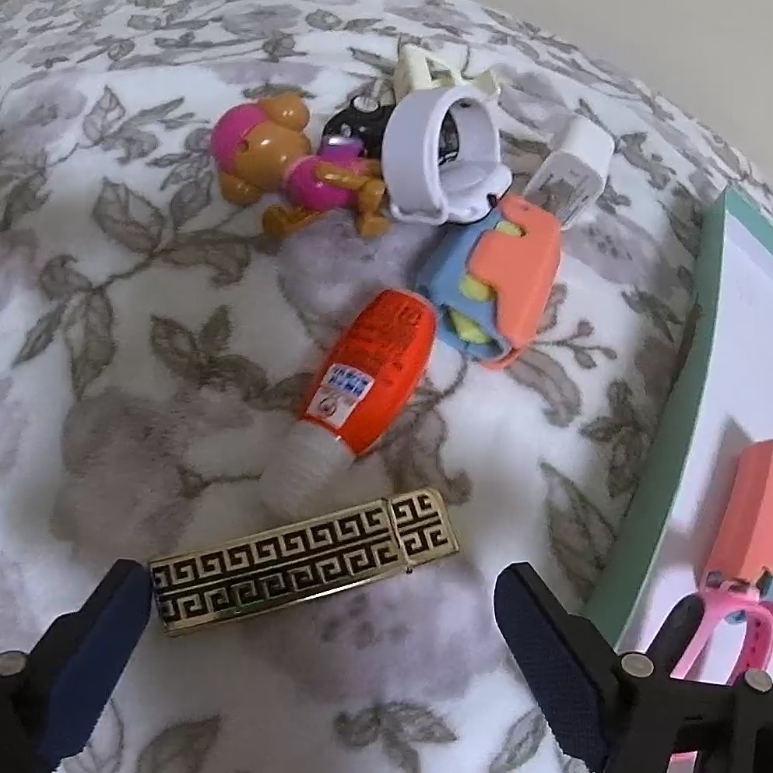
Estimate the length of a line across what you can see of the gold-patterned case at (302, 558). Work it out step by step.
Physical size ≈ 2.0 cm
Edges: (293, 523), (313, 599)
Apparent size = √((313 - 293)² + (599 - 523)²) = 79 px
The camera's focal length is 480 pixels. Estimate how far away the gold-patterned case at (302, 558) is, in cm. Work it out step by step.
Distance = focal length × physical size / apparent size = 480 × 2.0 / 79 = 12.2 cm
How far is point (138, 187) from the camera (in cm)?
18.2
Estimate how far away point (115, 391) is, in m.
0.147
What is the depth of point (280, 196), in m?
0.179
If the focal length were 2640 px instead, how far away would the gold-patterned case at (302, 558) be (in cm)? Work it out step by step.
Distance = focal length × physical size / apparent size = 2640 × 2.0 / 79 = 66.8 cm
